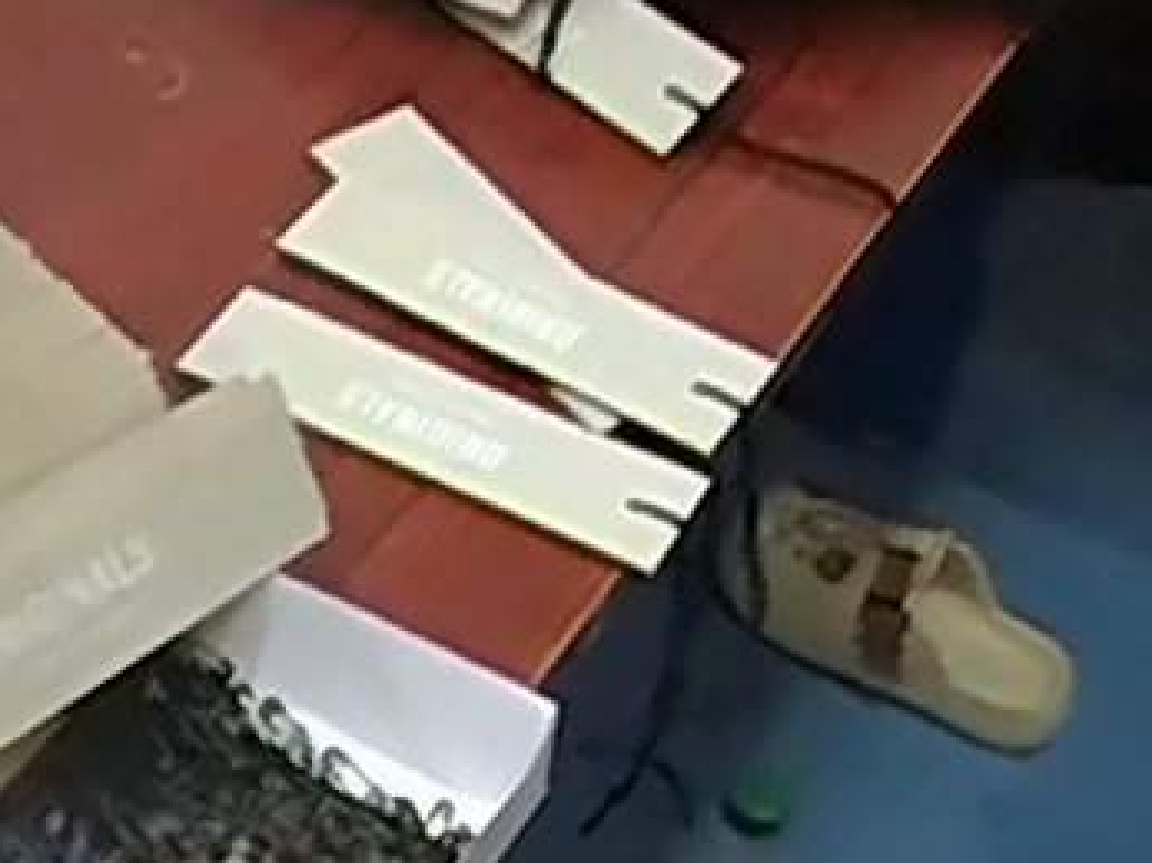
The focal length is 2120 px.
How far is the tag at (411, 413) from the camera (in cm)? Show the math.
Endpoints: (208, 325), (681, 528)
Physical span ≈ 12.2 cm
Span in pixels = √((681 − 208)² + (528 − 325)²) = 515 px
Distance from the camera = focal length × physical span ÷ span in pixels = 2120 × 12.2 ÷ 515 = 50.2 cm
